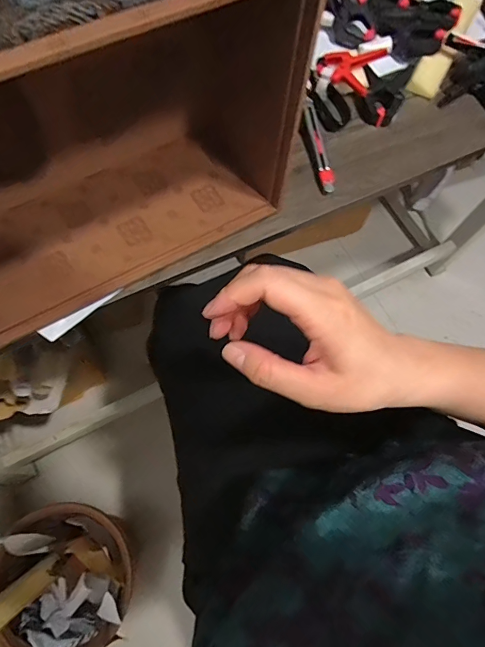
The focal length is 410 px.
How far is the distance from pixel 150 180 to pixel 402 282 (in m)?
0.960

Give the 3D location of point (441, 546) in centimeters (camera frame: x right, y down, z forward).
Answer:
(10.7, 12.0, 21.8)

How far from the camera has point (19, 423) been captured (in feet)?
3.324

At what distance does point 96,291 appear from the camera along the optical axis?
43.3 cm

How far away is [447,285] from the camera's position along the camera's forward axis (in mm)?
1232

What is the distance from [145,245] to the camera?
448 mm

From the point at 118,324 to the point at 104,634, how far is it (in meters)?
0.657

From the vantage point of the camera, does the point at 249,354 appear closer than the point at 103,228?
Yes

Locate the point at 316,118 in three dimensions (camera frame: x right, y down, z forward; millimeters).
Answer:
(96, -265, 524)

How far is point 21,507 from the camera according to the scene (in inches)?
39.91

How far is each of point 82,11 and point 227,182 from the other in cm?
26.9

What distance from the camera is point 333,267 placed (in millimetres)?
1286

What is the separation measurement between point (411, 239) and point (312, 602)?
129.2cm

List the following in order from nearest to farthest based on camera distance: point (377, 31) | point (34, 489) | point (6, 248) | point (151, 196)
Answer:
point (6, 248)
point (151, 196)
point (377, 31)
point (34, 489)

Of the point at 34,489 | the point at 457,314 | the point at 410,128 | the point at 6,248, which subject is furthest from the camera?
the point at 457,314

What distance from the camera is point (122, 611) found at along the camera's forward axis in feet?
2.340

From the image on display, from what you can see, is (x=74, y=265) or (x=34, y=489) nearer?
(x=74, y=265)

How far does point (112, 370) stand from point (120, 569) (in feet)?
1.541

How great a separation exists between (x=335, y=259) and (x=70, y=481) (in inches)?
38.75

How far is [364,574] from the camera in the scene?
0.740 feet

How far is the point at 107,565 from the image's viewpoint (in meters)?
0.744

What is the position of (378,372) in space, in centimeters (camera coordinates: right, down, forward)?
(8.1, 2.9, 24.1)

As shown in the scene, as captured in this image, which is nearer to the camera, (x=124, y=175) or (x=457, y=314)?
(x=124, y=175)
